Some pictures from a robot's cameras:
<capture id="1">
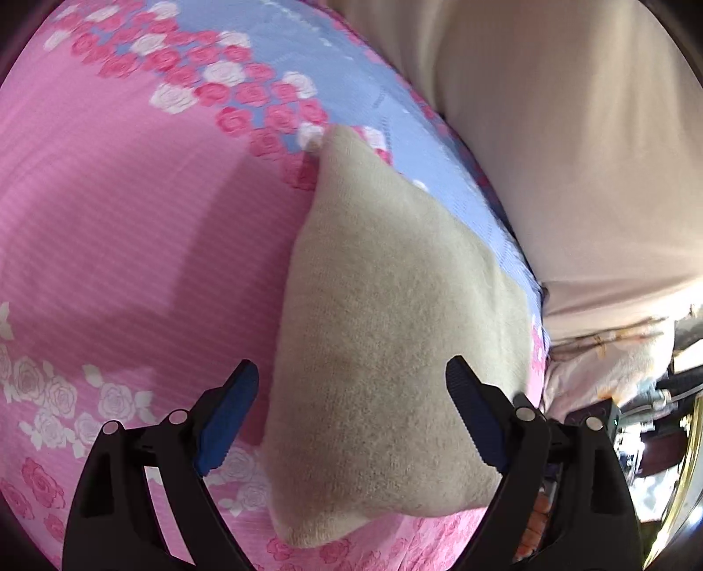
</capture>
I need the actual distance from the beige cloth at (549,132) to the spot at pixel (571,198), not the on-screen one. about 5.4 inches
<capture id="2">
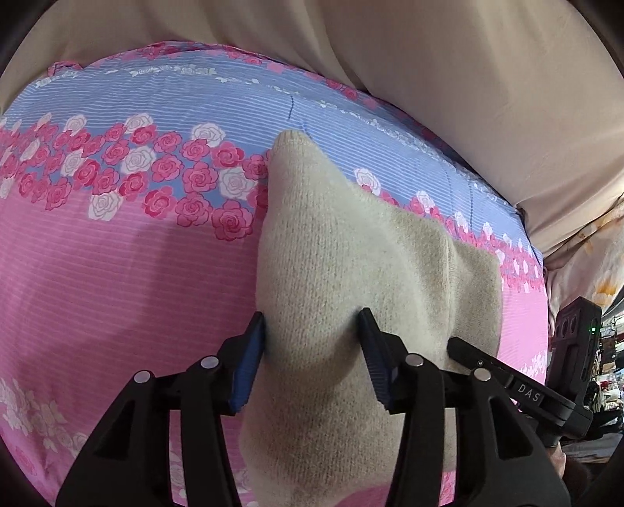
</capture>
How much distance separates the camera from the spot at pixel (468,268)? about 8.9 inches
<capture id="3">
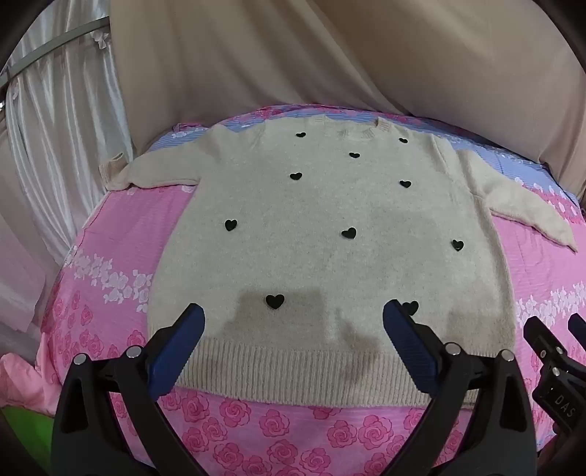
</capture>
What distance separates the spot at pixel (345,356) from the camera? about 8.4 inches
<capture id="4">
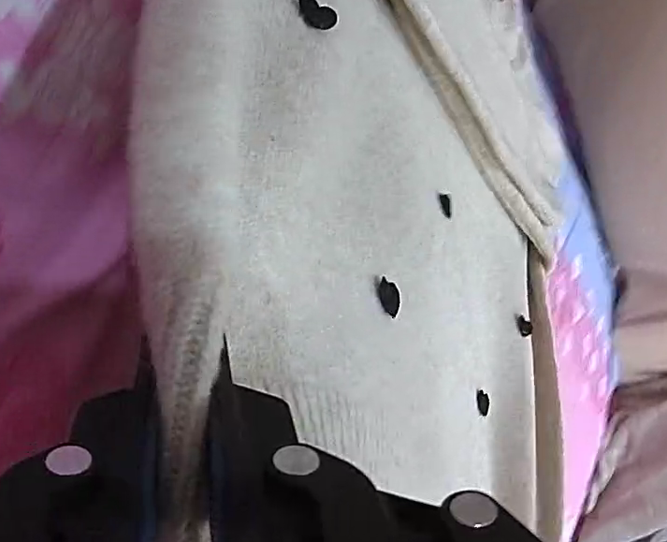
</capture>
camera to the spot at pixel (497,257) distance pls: about 15.0 inches
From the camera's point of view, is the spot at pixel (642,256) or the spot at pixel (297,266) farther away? the spot at pixel (642,256)
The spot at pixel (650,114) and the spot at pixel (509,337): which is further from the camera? the spot at pixel (650,114)
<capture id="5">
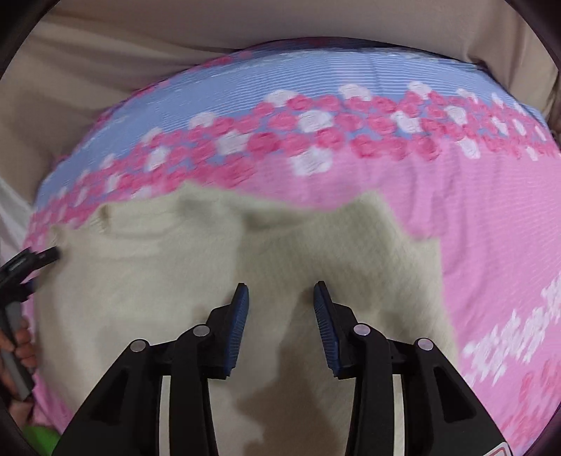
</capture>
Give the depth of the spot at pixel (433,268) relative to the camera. about 4.5 inches
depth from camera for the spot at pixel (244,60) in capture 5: about 9.8 inches
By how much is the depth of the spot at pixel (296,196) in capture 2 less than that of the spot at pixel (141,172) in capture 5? 2.3 inches
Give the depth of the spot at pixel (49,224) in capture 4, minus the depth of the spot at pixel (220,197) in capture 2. -1.3 inches
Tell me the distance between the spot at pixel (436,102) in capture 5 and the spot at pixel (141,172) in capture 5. about 13.8 inches
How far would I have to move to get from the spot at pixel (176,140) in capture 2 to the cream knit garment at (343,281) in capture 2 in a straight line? about 8.7 inches
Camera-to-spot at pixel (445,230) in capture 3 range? about 11.7 inches
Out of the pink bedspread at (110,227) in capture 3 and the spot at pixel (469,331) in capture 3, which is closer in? the spot at pixel (469,331) in capture 3
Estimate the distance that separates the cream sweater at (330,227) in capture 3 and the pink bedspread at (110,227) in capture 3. about 17.5 inches
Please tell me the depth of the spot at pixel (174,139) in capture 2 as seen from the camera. about 7.8 inches
